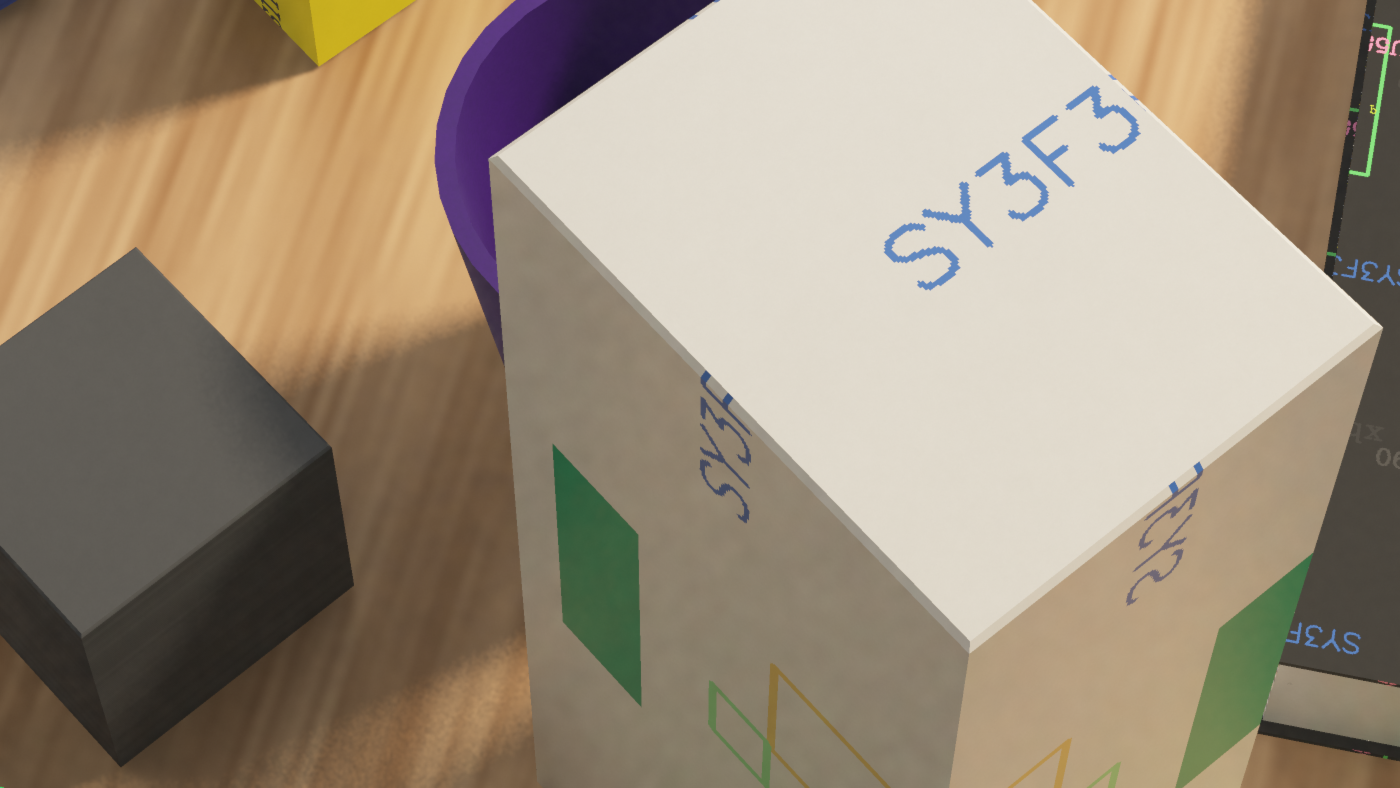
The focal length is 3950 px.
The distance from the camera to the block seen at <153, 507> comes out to 58.2 cm.
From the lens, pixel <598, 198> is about 45.1 cm away.
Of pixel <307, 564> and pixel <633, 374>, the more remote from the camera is pixel <307, 564>.
